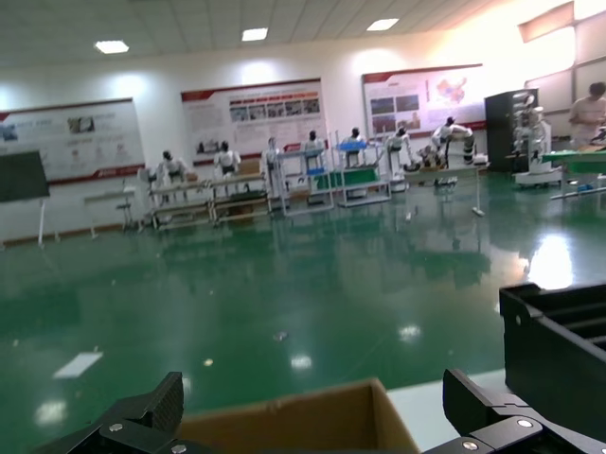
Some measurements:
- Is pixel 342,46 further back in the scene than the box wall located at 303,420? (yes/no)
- yes
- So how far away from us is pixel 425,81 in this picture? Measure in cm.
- about 809.9 cm
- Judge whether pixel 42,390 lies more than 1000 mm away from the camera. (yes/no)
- yes
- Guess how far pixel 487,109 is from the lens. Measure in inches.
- about 314.0 in
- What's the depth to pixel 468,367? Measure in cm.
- about 176.1 cm
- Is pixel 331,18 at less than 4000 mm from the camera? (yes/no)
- no
